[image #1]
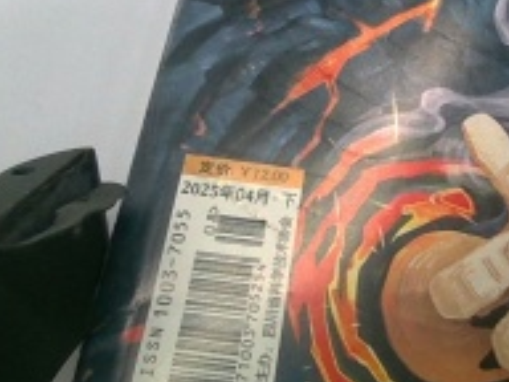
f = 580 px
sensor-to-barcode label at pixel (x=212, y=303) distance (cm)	8.2
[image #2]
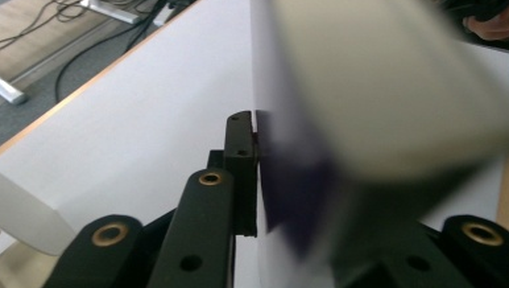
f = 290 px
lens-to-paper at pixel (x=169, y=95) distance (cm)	38.7
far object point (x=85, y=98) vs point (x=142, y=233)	point (x=85, y=98)
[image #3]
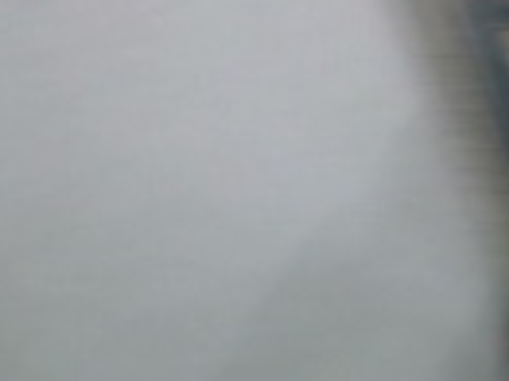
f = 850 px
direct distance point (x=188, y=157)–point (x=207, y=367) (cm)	2.9
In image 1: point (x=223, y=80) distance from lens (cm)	9.4
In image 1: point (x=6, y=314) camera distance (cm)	6.9
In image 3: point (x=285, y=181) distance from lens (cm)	11.8
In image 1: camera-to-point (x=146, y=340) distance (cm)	8.1
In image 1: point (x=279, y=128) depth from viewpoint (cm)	9.0
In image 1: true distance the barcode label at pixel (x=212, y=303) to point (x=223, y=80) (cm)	3.5
